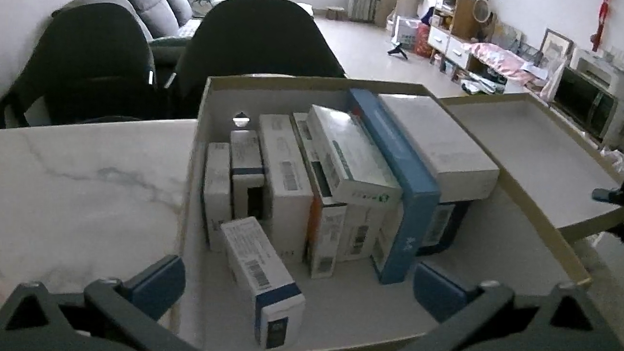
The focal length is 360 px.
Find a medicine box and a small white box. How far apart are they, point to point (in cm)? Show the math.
Medicine box: pixel (287, 186), depth ≈ 27.2 cm
Small white box: pixel (277, 299), depth ≈ 21.3 cm
Offset in the image plane ≈ 6.9 cm
Depth offset = 27.2 - 21.3 = 5.9 cm
Straight-line distance = sqrt(offset in the image plane^2 + depth offset^2) = sqrt(6.9^2 + 5.9^2) = 9.1 cm
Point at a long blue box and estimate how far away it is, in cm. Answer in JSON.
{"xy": [399, 238], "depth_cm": 27.0}
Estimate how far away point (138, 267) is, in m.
0.288
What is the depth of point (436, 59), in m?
3.218
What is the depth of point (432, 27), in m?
3.140
